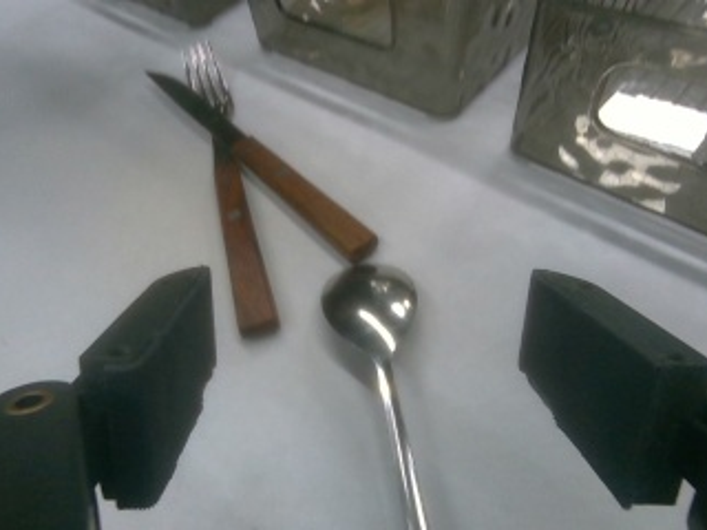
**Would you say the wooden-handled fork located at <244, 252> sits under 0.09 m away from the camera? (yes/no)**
no

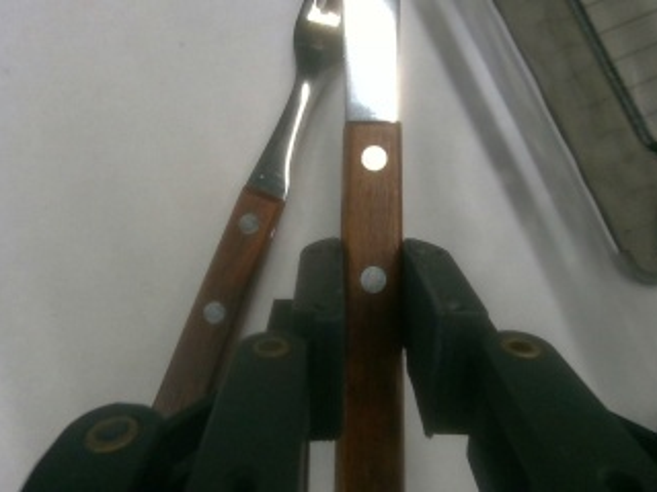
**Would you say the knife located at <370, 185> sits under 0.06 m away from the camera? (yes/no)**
no

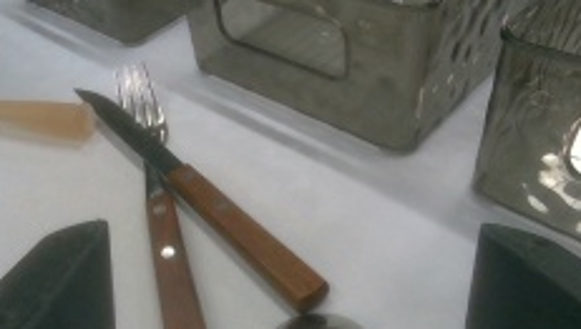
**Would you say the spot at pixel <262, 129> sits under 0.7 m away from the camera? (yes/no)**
yes

